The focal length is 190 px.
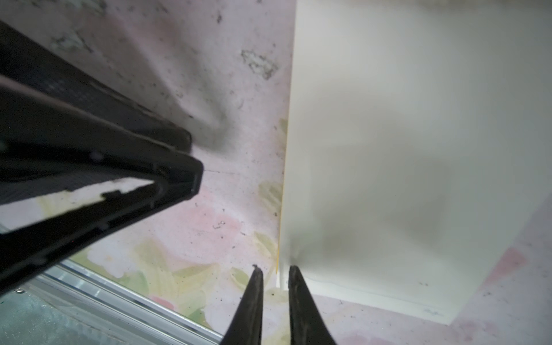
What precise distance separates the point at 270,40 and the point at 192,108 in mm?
43

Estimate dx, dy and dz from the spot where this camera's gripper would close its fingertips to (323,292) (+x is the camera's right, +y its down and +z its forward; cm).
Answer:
(2.7, 1.5, 1.4)

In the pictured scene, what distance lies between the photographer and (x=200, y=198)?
4.26 inches

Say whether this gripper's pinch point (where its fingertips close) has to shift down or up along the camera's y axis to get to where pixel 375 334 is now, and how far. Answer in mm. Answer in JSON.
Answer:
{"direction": "down", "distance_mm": 59}

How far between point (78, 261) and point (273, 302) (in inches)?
6.54

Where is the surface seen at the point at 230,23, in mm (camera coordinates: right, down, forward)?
(-15, -48, 69)

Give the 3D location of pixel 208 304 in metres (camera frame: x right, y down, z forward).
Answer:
(-0.053, 0.104, 0.158)

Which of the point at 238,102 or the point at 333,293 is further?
the point at 333,293

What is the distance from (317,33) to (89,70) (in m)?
0.099

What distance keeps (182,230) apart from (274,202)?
0.066 meters

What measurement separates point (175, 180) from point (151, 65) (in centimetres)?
4.8

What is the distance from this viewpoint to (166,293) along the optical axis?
0.160m

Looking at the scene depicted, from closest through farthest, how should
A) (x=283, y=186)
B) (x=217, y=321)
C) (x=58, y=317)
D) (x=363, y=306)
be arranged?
(x=283, y=186) < (x=363, y=306) < (x=217, y=321) < (x=58, y=317)

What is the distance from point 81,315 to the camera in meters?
0.198

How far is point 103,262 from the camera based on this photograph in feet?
0.513

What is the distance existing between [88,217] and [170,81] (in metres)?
0.055

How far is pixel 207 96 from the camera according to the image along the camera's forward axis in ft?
0.269

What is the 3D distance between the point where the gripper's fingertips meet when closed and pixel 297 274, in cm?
1.5

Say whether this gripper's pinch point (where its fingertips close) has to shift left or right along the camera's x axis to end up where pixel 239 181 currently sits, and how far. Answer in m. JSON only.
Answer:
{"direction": "left", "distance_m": 0.018}

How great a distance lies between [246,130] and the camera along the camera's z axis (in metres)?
0.086

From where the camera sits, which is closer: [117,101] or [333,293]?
[117,101]

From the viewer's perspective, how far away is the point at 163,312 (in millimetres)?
175

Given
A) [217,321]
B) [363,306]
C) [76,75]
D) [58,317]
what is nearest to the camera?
[76,75]

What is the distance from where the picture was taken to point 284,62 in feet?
0.234

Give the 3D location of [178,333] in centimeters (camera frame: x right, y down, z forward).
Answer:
(-9.3, 14.9, 18.8)

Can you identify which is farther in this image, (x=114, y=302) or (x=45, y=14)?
(x=114, y=302)

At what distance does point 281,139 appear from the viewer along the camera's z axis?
0.085m
